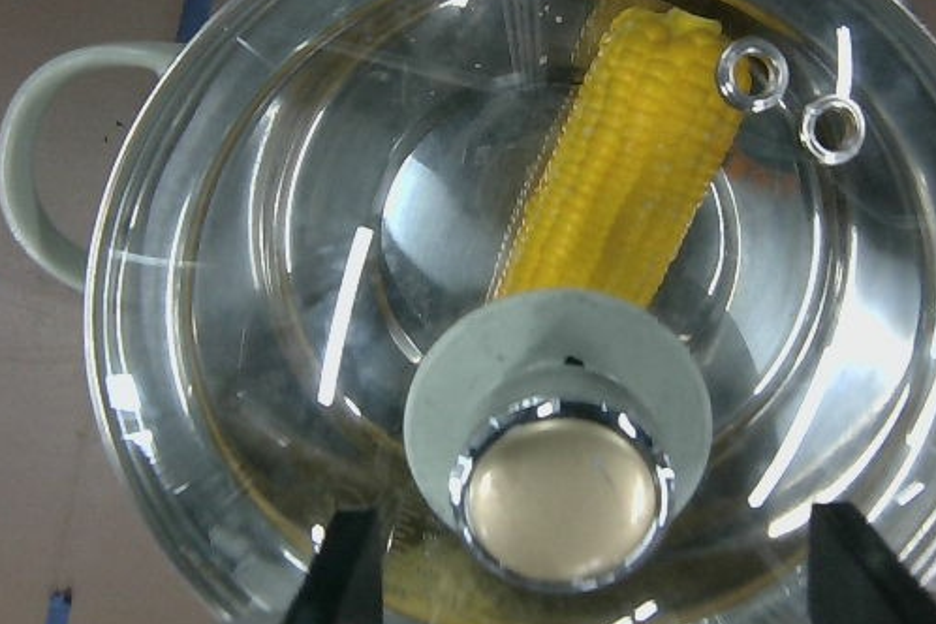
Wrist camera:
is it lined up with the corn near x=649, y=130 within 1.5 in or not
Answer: no
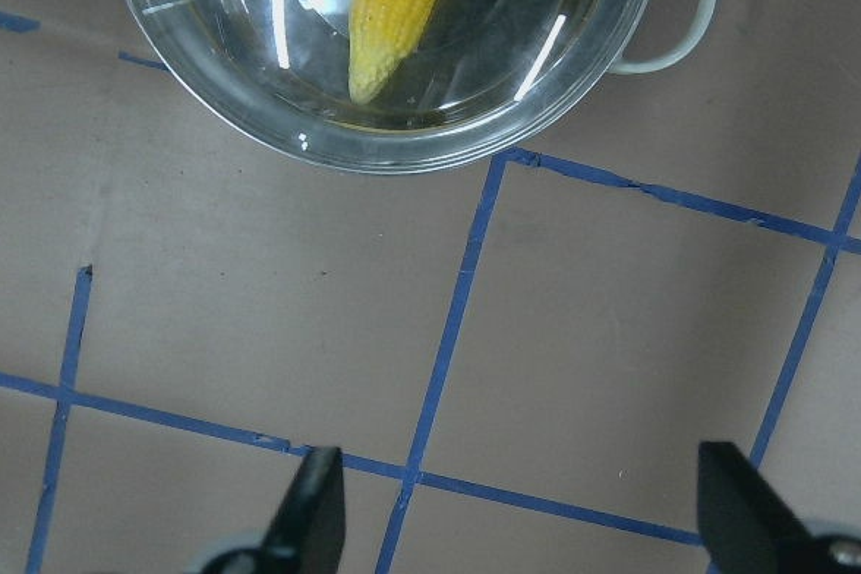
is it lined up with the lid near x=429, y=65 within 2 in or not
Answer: no
